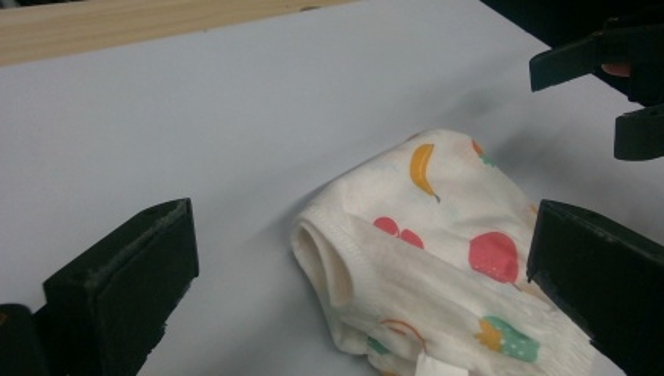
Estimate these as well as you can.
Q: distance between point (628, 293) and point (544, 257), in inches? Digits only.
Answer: 0.7
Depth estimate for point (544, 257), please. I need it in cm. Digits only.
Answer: 8.1
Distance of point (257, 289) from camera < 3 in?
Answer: no
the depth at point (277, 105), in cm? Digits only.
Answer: 23.9
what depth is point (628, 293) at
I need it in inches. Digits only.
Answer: 2.5
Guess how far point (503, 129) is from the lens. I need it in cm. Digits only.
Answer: 29.5
